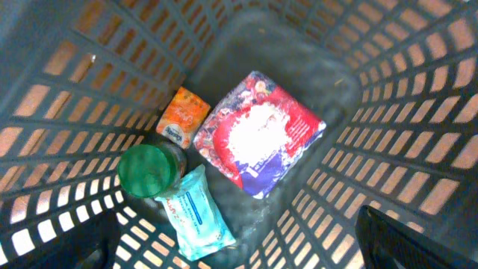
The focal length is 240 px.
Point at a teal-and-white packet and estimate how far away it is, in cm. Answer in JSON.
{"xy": [205, 235], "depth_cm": 33.6}
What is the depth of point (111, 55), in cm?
20.7
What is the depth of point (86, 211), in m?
0.291
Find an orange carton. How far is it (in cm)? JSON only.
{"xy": [184, 114], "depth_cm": 34.3}
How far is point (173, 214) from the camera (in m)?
0.332
